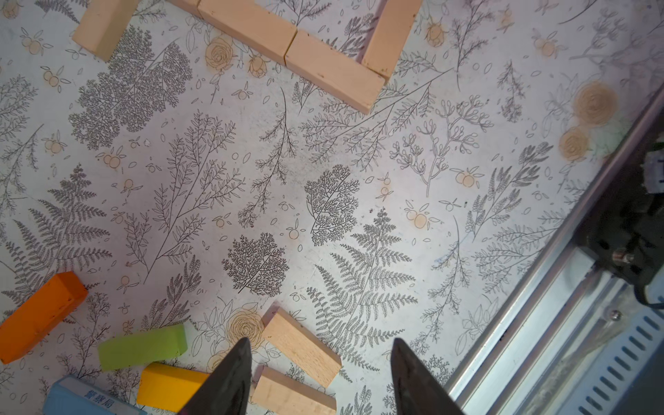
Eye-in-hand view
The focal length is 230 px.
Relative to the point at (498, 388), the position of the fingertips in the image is higher.
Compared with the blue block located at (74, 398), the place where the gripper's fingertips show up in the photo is higher.
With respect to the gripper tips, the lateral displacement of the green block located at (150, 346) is 15.9 cm left.
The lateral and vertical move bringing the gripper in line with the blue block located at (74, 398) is 22.7 cm left and 14.7 cm down.
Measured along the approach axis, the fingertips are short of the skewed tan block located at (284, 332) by 7.9 cm.
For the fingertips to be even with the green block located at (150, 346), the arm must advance 7.7 cm.
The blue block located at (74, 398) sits 21.1 cm from the camera.
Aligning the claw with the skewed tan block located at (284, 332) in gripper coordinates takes 3.5 cm left and 9.3 cm down.
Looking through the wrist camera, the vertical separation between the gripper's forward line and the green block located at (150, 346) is 10.9 cm down.
